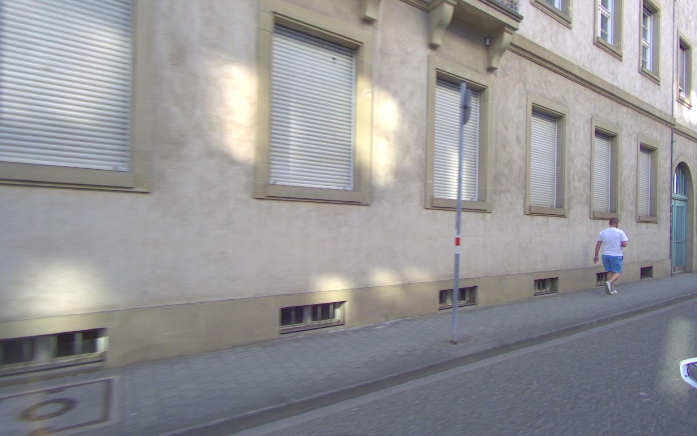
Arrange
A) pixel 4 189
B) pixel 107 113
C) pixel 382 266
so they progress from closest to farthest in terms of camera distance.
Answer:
1. pixel 4 189
2. pixel 107 113
3. pixel 382 266

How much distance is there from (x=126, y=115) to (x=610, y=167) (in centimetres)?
1119

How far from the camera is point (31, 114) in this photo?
330 centimetres

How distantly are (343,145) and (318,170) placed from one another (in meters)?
0.54

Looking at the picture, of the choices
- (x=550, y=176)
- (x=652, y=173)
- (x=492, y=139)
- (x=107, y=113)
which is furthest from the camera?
(x=652, y=173)

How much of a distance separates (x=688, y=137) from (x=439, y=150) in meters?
13.4

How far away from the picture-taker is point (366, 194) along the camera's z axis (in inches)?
204

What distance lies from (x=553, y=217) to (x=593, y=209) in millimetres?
2391

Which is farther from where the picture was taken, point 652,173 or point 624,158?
point 652,173

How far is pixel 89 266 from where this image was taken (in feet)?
11.3

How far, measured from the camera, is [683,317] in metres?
6.39

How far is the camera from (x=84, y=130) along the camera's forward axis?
3.54 m

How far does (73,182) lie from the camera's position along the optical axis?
11.0ft

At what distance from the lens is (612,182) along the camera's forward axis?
384 inches

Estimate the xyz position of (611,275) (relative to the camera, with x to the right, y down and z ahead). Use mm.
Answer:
(5837, 1174, 8005)

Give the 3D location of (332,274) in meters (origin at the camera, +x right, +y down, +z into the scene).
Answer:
(-0.25, 0.71, 4.90)

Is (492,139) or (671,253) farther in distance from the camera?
(671,253)

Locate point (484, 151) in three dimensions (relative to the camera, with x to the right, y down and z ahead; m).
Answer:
(2.47, -1.23, 6.64)

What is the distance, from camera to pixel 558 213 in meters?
8.11

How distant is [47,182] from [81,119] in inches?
27.2

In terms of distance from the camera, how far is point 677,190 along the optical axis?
13.6 metres

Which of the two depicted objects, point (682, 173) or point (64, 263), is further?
point (682, 173)

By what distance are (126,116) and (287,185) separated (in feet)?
6.26
